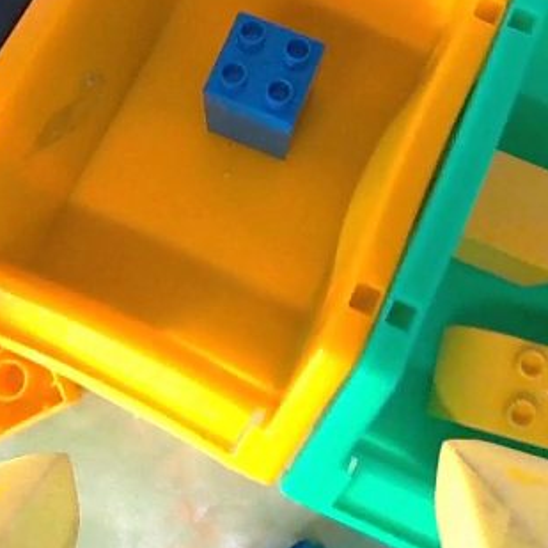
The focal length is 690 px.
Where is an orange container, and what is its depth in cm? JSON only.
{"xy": [195, 277], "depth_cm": 25.0}
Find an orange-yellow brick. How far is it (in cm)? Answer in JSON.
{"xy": [540, 394], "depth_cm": 22.1}
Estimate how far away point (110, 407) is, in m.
0.244
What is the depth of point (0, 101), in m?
0.185
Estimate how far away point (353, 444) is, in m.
0.184
